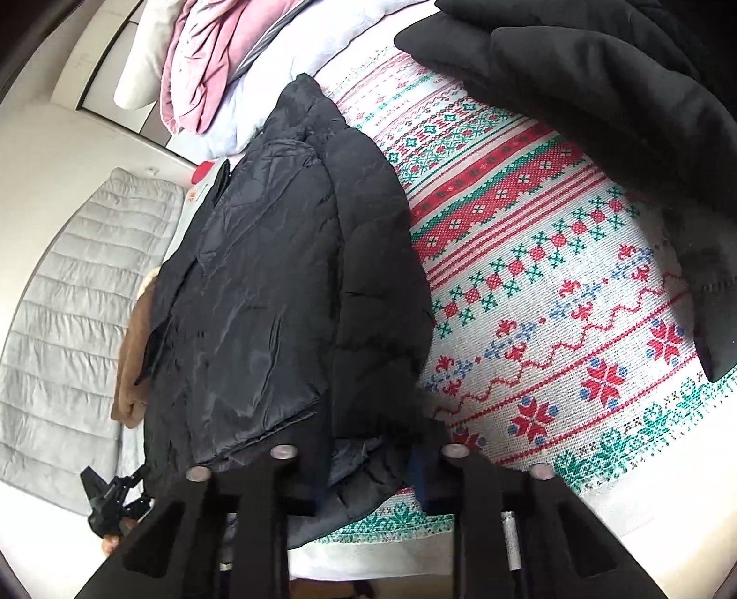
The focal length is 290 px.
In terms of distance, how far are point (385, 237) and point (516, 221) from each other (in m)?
0.063

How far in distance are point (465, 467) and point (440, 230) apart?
0.115 metres

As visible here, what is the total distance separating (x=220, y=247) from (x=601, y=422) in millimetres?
366

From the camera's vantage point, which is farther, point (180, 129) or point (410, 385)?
point (180, 129)

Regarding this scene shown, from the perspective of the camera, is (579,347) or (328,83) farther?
(328,83)

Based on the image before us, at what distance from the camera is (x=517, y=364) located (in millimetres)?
96

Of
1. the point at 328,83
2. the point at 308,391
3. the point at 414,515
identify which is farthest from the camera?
the point at 328,83

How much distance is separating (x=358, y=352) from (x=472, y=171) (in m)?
0.118

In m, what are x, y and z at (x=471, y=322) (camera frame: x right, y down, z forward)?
(0.043, 0.009, 0.117)

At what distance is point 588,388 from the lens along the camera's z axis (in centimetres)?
7.4

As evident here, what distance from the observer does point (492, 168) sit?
5.44 inches

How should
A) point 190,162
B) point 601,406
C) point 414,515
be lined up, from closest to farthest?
point 601,406, point 414,515, point 190,162

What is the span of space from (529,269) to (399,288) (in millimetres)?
56

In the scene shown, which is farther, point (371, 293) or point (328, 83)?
point (328, 83)

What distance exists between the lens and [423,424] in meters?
0.092

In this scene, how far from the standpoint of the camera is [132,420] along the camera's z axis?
0.478 meters

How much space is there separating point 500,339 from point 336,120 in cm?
26.1

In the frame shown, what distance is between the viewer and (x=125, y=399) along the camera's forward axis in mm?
452

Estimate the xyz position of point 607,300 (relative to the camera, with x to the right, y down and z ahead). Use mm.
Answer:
(86, -1, 80)

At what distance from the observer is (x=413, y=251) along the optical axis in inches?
5.59

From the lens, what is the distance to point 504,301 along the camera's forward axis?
0.360 ft

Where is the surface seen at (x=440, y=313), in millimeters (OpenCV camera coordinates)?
(33, 6, 129)

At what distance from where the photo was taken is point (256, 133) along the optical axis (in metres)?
0.501
